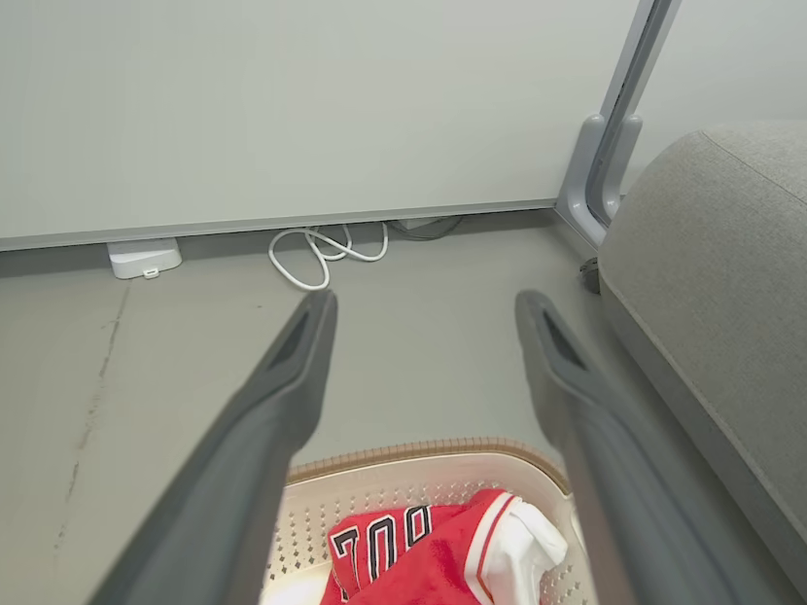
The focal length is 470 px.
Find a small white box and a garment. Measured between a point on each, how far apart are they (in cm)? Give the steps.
Small white box: pixel (146, 257), depth ≈ 70.1 cm
Garment: pixel (439, 568), depth ≈ 36.8 cm
Offset across the image ≈ 50.9 cm
Depth offset = 70.1 − 36.8 = 33.3 cm
Total distance = √(offset across the image² + depth offset²) = √(50.9² + 33.3²) = 60.8 cm
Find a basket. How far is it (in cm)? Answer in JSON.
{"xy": [423, 473], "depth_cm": 39.9}
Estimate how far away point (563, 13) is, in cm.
65.8
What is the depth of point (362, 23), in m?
0.588
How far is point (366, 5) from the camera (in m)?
0.576
